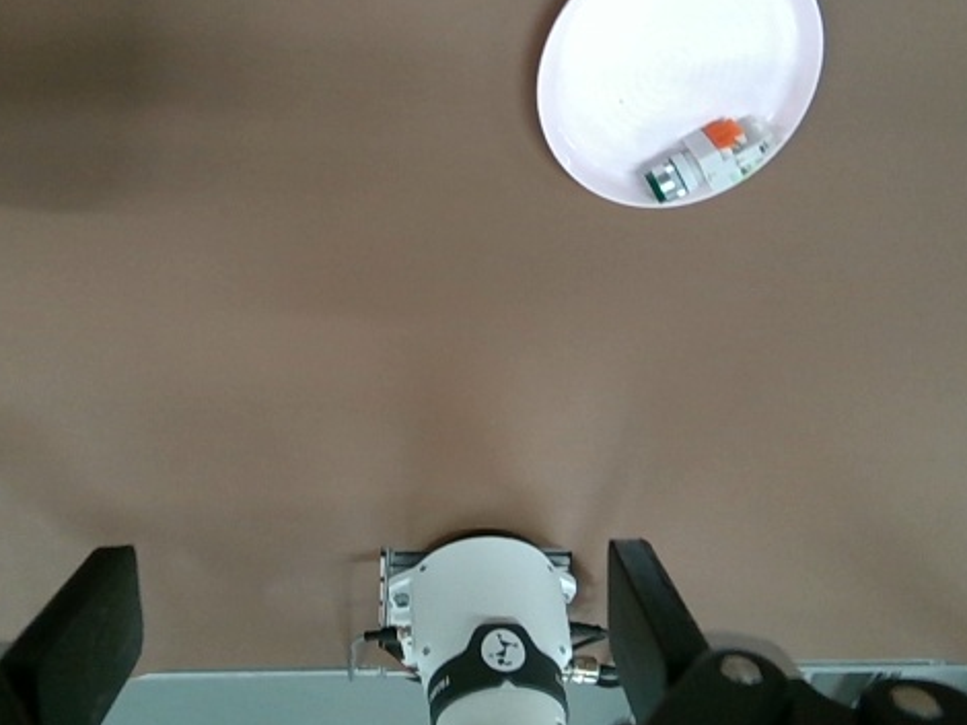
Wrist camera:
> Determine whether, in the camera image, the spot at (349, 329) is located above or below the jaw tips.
Above.
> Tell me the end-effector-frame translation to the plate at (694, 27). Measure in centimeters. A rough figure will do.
Right by 19 cm, up by 17 cm and forward by 37 cm.
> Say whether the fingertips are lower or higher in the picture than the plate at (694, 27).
Lower.
